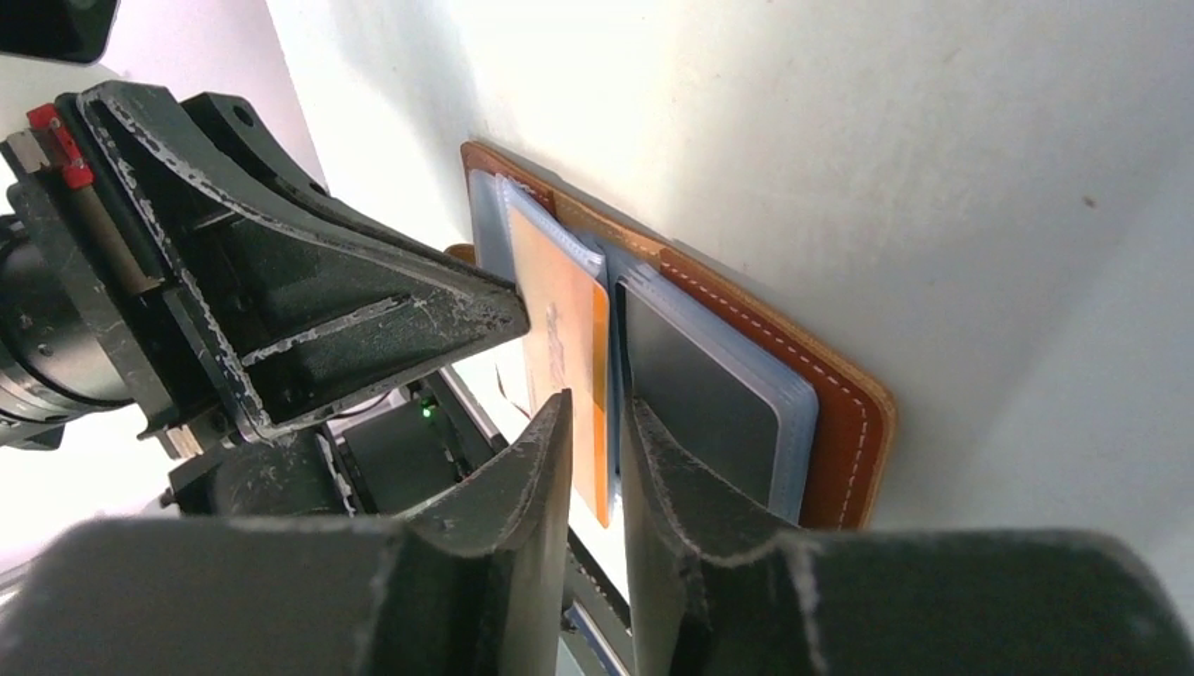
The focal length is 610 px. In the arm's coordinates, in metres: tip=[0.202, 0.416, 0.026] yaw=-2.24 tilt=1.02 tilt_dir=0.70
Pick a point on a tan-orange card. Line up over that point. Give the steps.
Tan-orange card: pixel (565, 344)
Spot straight below the gripper: (649, 382)
Offset right in the image ≈ -0.027 m
Offset up in the image ≈ -0.002 m
Image right, in the arm's axes = (cos(yaw), sin(yaw)) = (cos(-2.24), sin(-2.24)) = (-0.620, -0.784)
Image up, in the arm's axes = (-sin(yaw), cos(yaw)) = (0.784, -0.620)
Move = offset right · image right + offset up · image up = -0.027 · (-0.620, -0.784) + (-0.002) · (0.784, -0.620) = (0.015, 0.022) m
New position = tip + move = (0.202, 0.416) + (0.015, 0.022) = (0.217, 0.438) m
Distance to move = √(0.015² + 0.022²) = 0.027 m
Lined up before the move (within 0.02 m)? 0.027 ≥ 0.02, so no
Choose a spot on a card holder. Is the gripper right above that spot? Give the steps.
Card holder: pixel (856, 418)
Spot straight below the gripper: (649, 382)
Offset right in the image ≈ 0.055 m
Offset up in the image ≈ 0.041 m (as if seen from straight overhead; perspective puts the point's pixel below the landing spot)
Image right, in the arm's axes = (cos(yaw), sin(yaw)) = (cos(-2.24), sin(-2.24)) = (-0.620, -0.784)
Image up, in the arm's axes = (-sin(yaw), cos(yaw)) = (0.784, -0.620)
Move = offset right · image right + offset up · image up = 0.055 · (-0.620, -0.784) + 0.041 · (0.784, -0.620) = (-0.002, -0.069) m
New position = tip + move = (0.202, 0.416) + (-0.002, -0.069) = (0.200, 0.347) m
Distance to move = √((-0.002)² + (-0.069)²) = 0.069 m
Lined up (within 0.02 m)? 0.069 ≥ 0.02, so no
